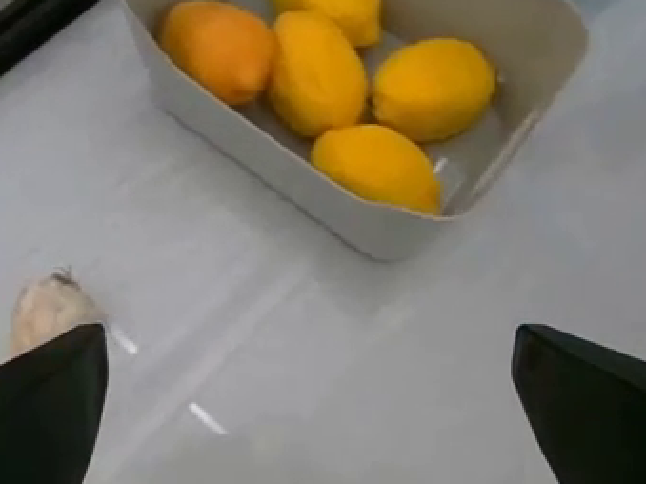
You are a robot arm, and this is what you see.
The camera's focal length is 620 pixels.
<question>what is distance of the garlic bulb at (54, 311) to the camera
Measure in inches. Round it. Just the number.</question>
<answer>10</answer>
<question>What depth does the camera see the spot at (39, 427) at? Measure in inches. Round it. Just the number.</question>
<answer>3</answer>
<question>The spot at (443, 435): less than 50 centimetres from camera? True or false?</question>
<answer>true</answer>
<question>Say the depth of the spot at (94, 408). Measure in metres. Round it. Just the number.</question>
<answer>0.10</answer>
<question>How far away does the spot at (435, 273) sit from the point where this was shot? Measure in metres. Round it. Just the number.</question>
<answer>0.34</answer>
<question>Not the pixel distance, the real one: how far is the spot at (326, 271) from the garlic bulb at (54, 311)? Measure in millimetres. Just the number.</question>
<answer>139</answer>
